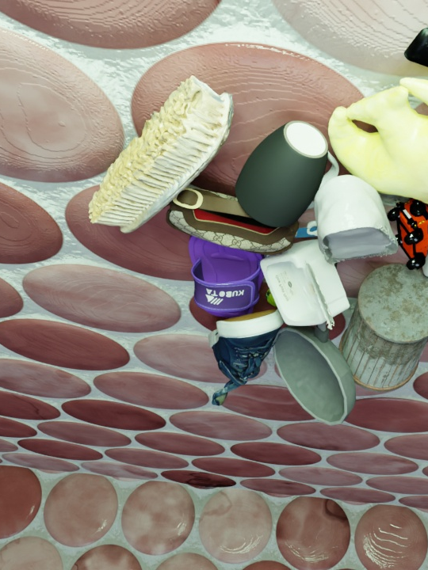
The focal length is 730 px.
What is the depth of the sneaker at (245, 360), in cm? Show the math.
Opposite edges: (262, 311), (216, 405)
Real span parallel to the image plane ≈ 16.7 cm
Apparent span = √((262 − 216)² + (405 − 311)²) = 105 px
Depth = focal length × real span ÷ apparent span = 730 × 16.7 ÷ 105 = 116.1 cm
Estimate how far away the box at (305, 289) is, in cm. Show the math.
Opposite edges: (295, 243), (331, 329)
Real span parallel to the image plane ≈ 12.2 cm
Apparent span = √((331 − 295)² + (329 − 243)²) = 93 px
Depth = focal length × real span ÷ apparent span = 730 × 12.2 ÷ 93 = 95.8 cm
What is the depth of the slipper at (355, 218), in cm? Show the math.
Opposite edges: (351, 174), (351, 259)
Real span parallel to the image plane ≈ 9.9 cm
Apparent span = 259 − 174 = 85 px
Depth = focal length × real span ÷ apparent span = 730 × 9.9 ÷ 85 = 85.0 cm
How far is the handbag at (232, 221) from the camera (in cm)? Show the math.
Opposite edges: (170, 205), (294, 242)
Real span parallel to the image plane ≈ 15.6 cm
Apparent span = √((294 − 170)² + (242 − 205)²) = 129 px
Depth = focal length × real span ÷ apparent span = 730 × 15.6 ÷ 129 = 88.3 cm
